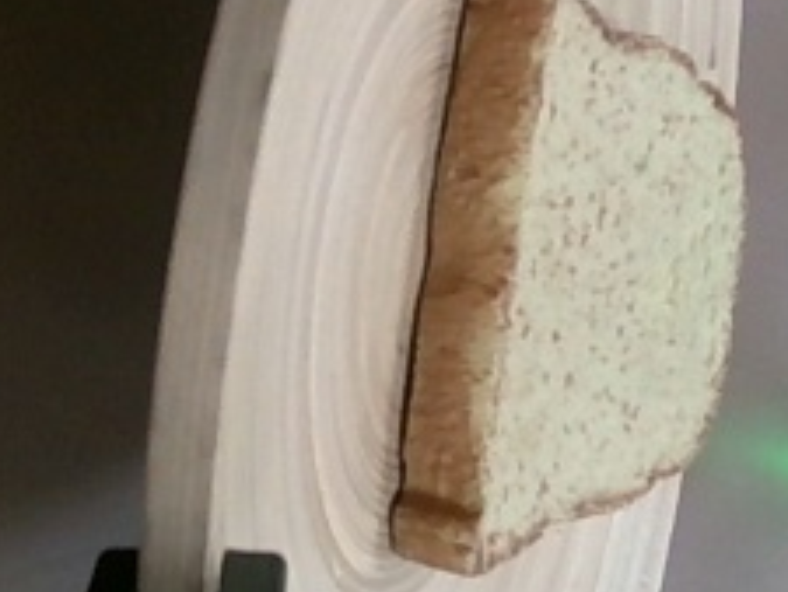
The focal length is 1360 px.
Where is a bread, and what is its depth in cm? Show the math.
Location: (611, 278)
Endpoints: (543, 534), (612, 27)
Size in the image = √((612 - 543)² + (534 - 27)²) = 512 px
Real size ≈ 10.2 cm
Distance from the camera = focal length × real size / size in the image = 1360 × 10.2 / 512 = 27.1 cm
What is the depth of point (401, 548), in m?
0.253
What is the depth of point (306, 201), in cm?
20.6
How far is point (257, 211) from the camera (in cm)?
13.6
